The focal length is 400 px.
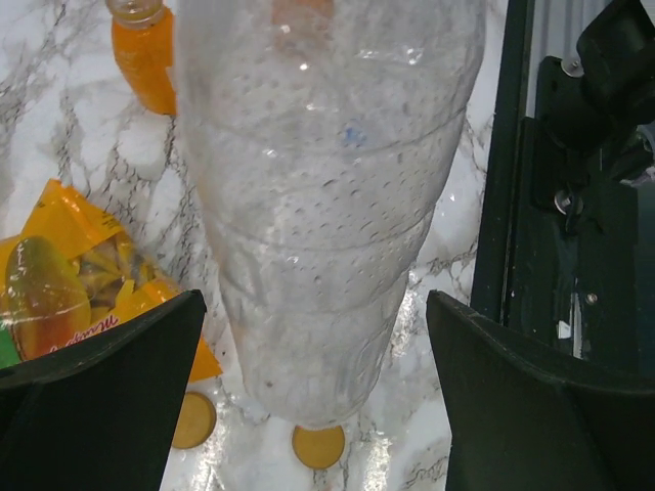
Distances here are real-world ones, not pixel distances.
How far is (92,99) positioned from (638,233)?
56.0 centimetres

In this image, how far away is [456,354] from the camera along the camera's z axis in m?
0.116

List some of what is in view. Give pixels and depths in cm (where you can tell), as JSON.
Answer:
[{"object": "golden-orange caps", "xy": [318, 447], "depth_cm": 30.2}, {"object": "clear bottle", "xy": [328, 205]}]

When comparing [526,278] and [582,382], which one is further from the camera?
[526,278]

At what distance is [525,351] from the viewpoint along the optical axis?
0.089 m

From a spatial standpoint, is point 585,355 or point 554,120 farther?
point 554,120

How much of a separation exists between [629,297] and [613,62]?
0.212 metres

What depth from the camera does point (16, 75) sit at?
1.267 ft

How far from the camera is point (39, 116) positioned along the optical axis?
1.230 ft

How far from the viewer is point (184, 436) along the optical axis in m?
0.292

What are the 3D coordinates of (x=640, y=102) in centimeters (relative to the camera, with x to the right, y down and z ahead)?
(24.8, -11.8, 31.7)

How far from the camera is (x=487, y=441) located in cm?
9.3

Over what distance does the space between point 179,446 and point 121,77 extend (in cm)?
35.0

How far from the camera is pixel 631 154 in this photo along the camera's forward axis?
1.409ft

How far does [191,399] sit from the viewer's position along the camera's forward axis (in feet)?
0.985

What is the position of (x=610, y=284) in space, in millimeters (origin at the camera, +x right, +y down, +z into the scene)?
(268, 33, 379)

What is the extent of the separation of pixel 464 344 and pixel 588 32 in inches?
14.07

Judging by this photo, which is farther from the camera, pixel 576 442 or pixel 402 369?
pixel 402 369
